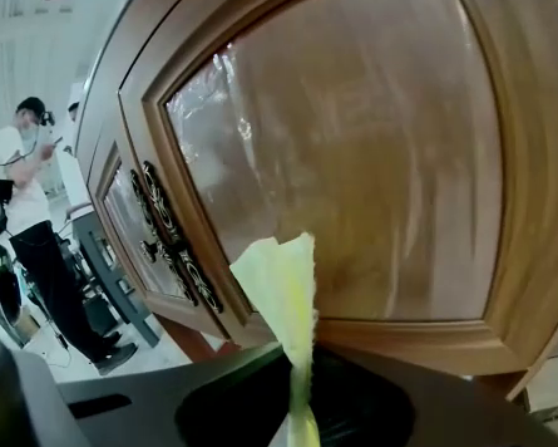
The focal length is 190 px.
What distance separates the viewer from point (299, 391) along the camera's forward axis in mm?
81

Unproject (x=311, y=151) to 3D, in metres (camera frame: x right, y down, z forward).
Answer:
(0.014, -0.032, 0.082)

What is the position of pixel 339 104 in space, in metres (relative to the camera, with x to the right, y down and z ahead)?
(0.023, -0.049, 0.069)

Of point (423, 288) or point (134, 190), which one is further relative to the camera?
point (134, 190)

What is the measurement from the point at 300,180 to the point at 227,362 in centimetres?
8.9

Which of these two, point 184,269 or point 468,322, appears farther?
point 184,269

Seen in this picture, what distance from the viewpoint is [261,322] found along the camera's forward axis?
0.479 ft

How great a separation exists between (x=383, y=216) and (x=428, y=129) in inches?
1.57

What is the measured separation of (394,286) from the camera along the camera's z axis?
0.275 feet

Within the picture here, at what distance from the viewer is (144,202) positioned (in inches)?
6.01

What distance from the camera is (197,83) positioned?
0.321 feet

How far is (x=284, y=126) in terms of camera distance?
84mm

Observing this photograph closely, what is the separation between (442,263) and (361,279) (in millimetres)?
42

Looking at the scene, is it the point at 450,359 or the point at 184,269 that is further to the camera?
the point at 184,269

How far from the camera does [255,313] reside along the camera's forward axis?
0.484 feet

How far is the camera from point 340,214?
86 millimetres

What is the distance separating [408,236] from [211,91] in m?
0.126

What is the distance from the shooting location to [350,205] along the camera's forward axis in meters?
0.082

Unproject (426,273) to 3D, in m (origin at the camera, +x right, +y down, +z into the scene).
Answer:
(0.071, 0.022, 0.072)

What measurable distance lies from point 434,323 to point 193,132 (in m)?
0.185

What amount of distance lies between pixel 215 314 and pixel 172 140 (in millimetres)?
160
